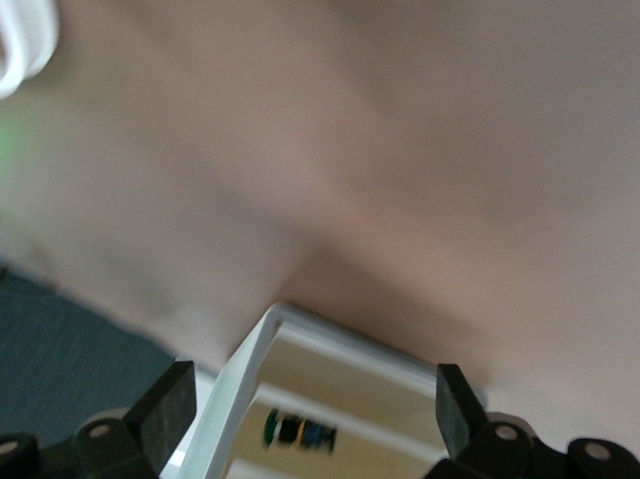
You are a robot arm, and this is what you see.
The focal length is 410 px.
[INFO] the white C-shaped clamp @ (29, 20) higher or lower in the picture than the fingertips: Higher.
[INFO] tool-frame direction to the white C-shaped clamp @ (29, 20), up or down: Up.
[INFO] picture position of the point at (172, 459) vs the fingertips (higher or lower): Lower.
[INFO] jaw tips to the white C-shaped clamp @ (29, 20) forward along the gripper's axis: 1.9 in.
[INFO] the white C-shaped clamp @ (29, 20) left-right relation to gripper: Left.
